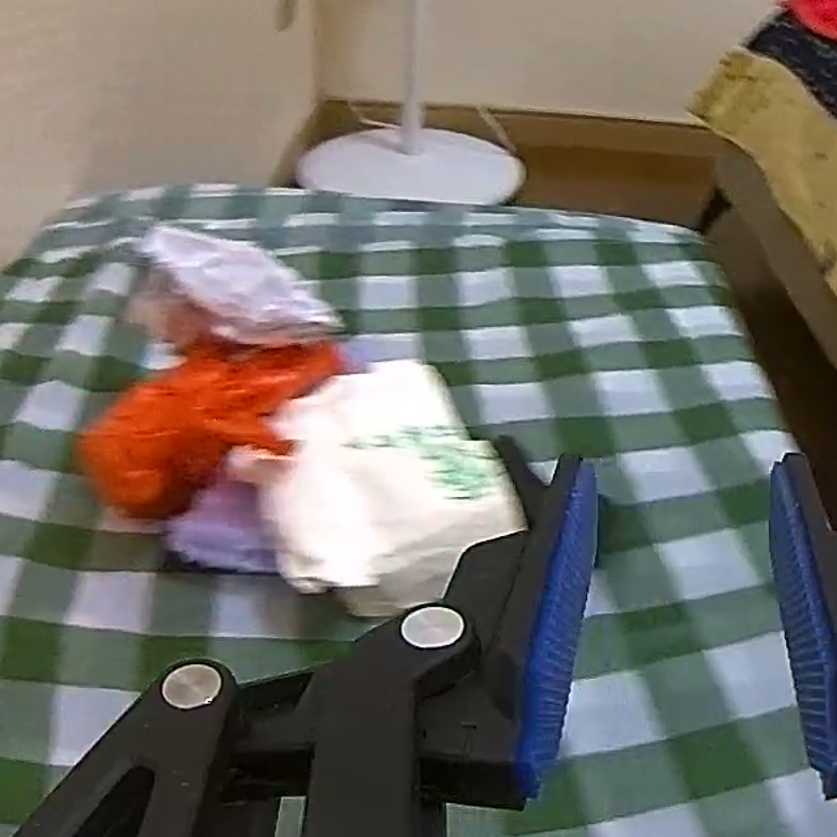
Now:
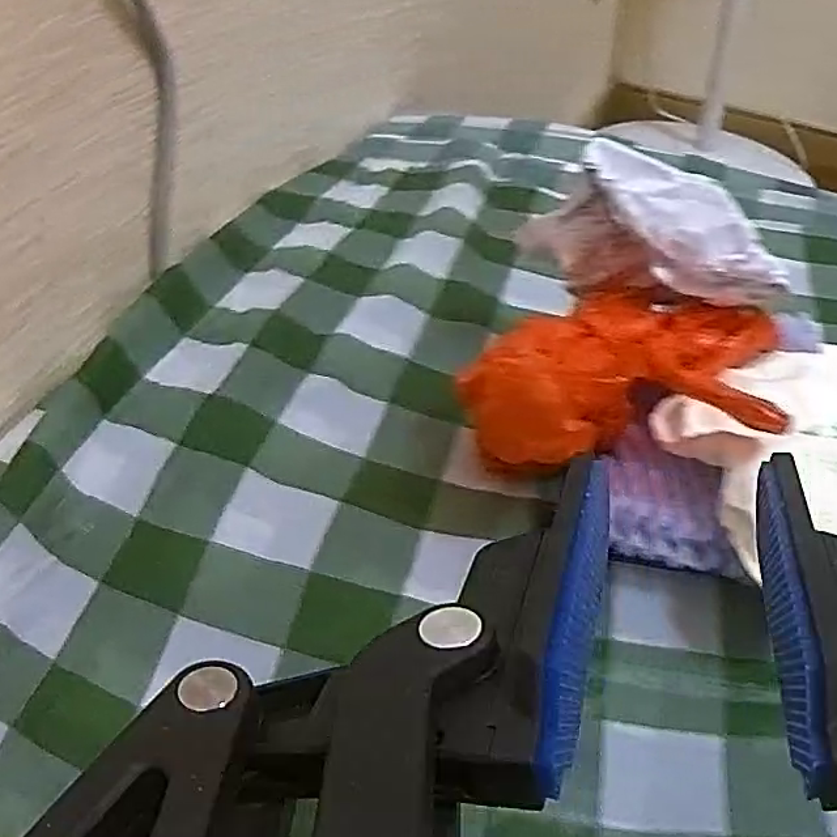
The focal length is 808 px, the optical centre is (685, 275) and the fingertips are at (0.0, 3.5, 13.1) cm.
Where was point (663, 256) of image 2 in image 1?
[221, 317]
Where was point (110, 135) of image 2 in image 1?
out of view
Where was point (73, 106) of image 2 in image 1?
out of view
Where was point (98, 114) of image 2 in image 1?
out of view
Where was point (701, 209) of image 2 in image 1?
[242, 272]
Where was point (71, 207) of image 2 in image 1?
out of view
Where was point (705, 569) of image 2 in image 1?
[267, 572]
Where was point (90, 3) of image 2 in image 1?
out of view
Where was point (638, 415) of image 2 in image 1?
[224, 451]
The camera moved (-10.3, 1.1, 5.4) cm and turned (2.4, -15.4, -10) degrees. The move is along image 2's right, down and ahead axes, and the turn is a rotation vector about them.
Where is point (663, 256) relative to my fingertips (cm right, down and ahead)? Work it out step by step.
Match in image 1: (221, 317)
Lens distortion: too large to triangulate
Estimated depth ≈ 28.8 cm
Right of the camera = (x - centre x) * depth / focal length = (663 - 685) * 28.8 / 808 = -0.8 cm
Down from the camera = (y - centre y) * depth / focal length = (256 - 275) * 28.8 / 808 = -0.7 cm
Offset = (right, down, depth) - fingertips = (-0.8, -0.7, 28.8) - (0.0, 3.5, 13.1) = (-0.8, -4.2, 15.7) cm
If I closed now, would that point be between the fingertips? no
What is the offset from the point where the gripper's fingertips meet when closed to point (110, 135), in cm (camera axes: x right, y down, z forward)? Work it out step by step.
Match in image 1: out of view, so can't triangulate
Estimated depth ≈ 25.0 cm
Right of the camera ≈ -22.1 cm
Down from the camera ≈ -5.4 cm
Offset = (right, down, depth) - fingertips = (-22.1, -5.4, 25.0) - (0.0, 3.5, 13.1) = (-22.1, -8.9, 11.9) cm
If I closed now, would that point be between the fingertips? no
